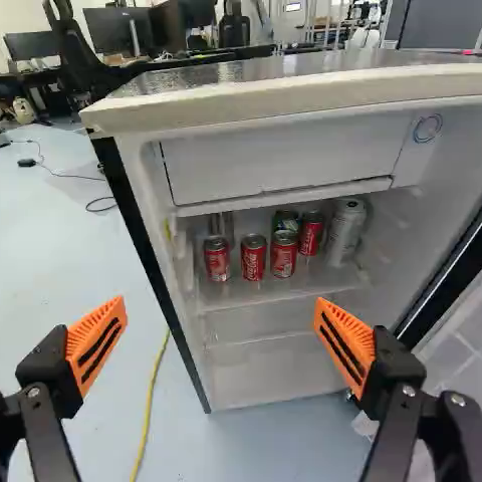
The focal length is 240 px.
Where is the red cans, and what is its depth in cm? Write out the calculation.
Position in the image: (252, 257)
Edges: (254, 234), (254, 280)
Size in pixels = 280 − 234 = 46 px
Actual size ≈ 10.4 cm
Depth = focal length × actual size / size in pixels = 240 × 10.4 / 46 = 54.3 cm
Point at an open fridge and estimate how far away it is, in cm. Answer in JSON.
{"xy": [306, 105], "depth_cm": 20.3}
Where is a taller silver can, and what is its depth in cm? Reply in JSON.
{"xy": [346, 232], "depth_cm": 51.4}
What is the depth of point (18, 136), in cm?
389.5
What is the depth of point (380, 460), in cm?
7.9
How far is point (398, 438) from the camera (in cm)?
8.6
